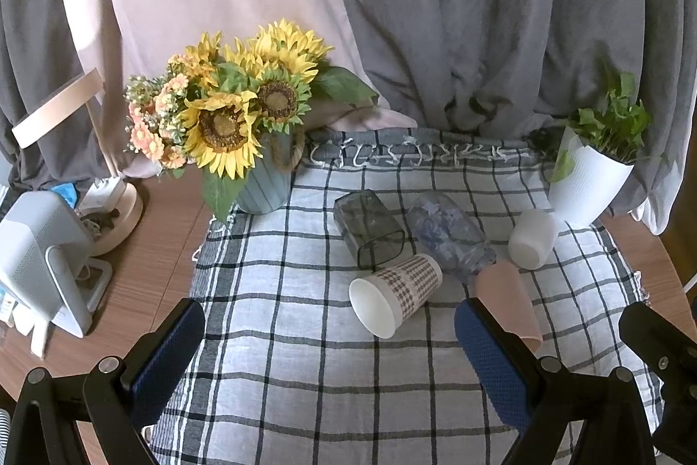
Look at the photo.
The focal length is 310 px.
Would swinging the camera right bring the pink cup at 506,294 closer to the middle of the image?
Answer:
Yes
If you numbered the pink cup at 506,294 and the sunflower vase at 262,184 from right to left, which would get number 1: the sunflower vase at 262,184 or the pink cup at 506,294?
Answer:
The pink cup
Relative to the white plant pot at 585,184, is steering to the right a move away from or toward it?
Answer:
Toward
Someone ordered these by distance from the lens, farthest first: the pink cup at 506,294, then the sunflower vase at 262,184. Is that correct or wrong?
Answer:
Wrong
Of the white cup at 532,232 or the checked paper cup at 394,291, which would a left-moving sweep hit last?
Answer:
The checked paper cup
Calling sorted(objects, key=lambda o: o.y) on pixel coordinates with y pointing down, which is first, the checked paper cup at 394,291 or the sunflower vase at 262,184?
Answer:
The sunflower vase
